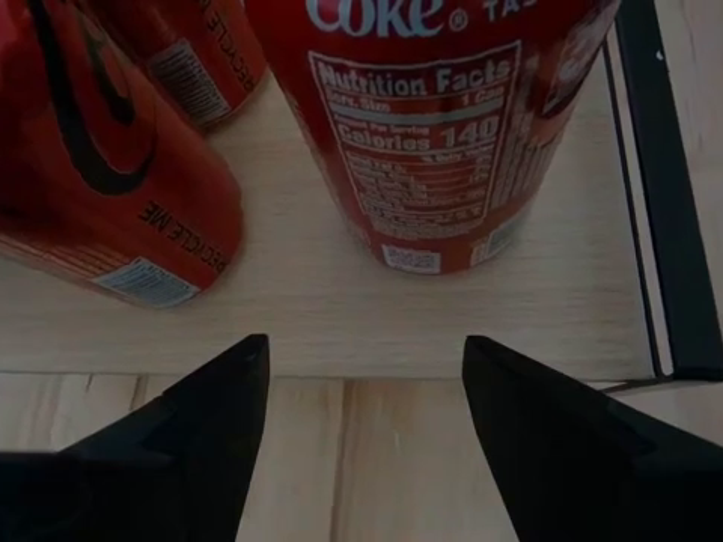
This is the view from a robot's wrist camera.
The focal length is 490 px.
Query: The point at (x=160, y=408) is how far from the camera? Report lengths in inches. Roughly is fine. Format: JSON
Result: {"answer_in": 3}
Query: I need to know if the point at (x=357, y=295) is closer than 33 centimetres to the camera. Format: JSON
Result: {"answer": true}
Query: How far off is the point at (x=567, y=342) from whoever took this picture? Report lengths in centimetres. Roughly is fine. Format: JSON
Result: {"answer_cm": 16}
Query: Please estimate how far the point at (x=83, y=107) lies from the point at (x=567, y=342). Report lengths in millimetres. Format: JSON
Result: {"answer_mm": 146}
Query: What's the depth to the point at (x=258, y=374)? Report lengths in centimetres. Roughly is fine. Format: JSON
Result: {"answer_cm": 9}
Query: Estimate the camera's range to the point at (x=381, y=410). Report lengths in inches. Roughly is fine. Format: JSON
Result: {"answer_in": 12}
